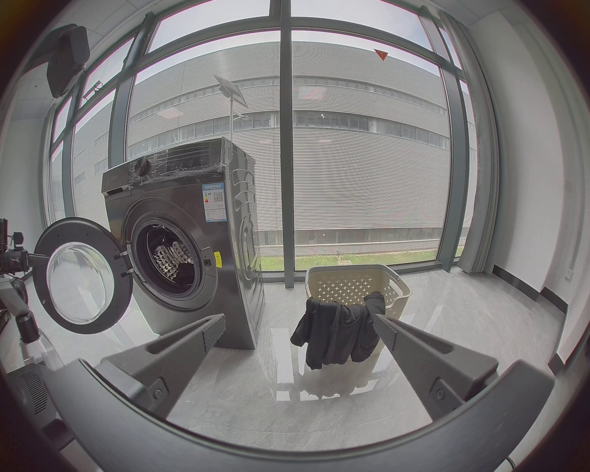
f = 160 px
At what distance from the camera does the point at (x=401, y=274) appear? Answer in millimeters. 1228 mm
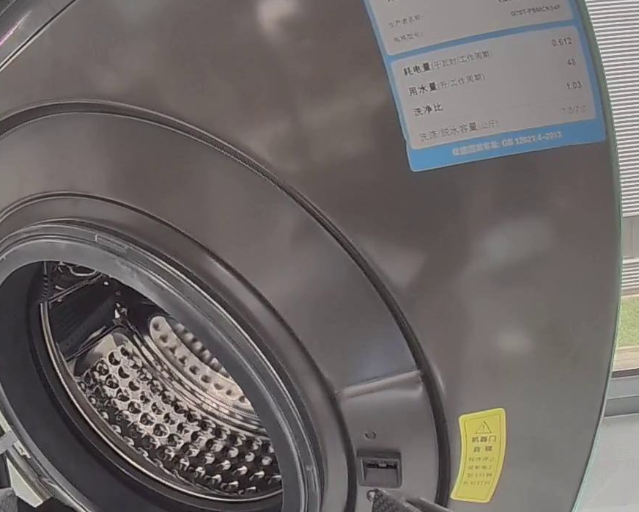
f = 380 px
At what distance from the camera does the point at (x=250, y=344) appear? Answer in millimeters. 179 mm
